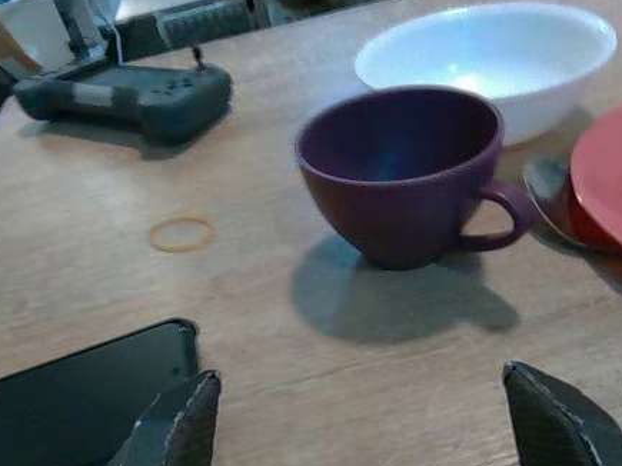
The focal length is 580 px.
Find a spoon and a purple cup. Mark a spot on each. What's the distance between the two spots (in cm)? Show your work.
Spoon: pixel (546, 176), depth: about 32.1 cm
Purple cup: pixel (398, 162), depth: about 32.3 cm
Gap in the image plane: about 8.3 cm
Depth gap = 32.3 - 32.1 = 0.2 cm
Total distance = sqrt(gap in the image plane^2 + depth gap^2) = sqrt(8.3^2 + 0.2^2) = 8.3 cm
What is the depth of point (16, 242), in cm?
40.8
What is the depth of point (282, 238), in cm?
34.2
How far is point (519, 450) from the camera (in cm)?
10.1
